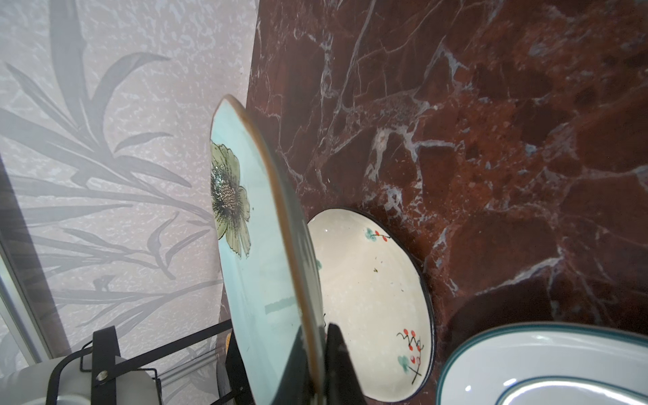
(1) Which has more distance from the camera: the spot at pixel (382, 36) or the spot at pixel (146, 93)? Use a full sentence.
Solution: Ranking the spot at pixel (146, 93) and the spot at pixel (382, 36) by depth, the farther comes out as the spot at pixel (146, 93).
(2) Which has more distance from the camera: the spot at pixel (503, 97) or the spot at pixel (265, 90)? Use a full sentence.
Solution: Ranking the spot at pixel (265, 90) and the spot at pixel (503, 97) by depth, the farther comes out as the spot at pixel (265, 90).
(3) Which has more distance from the camera: the spot at pixel (400, 113) or the spot at pixel (550, 158)? Use a full sentence.
Solution: Ranking the spot at pixel (550, 158) and the spot at pixel (400, 113) by depth, the farther comes out as the spot at pixel (400, 113).
(4) Say the depth of the spot at pixel (529, 165). No need to be exact. Use a full sentence.
Solution: From the lens, the spot at pixel (529, 165) is about 15 cm away.
(5) Next, the distance between the spot at pixel (265, 90) and the spot at pixel (529, 165). No need to be exact. Use a full sentence.
Solution: Between the spot at pixel (265, 90) and the spot at pixel (529, 165), the distance is 37 cm.
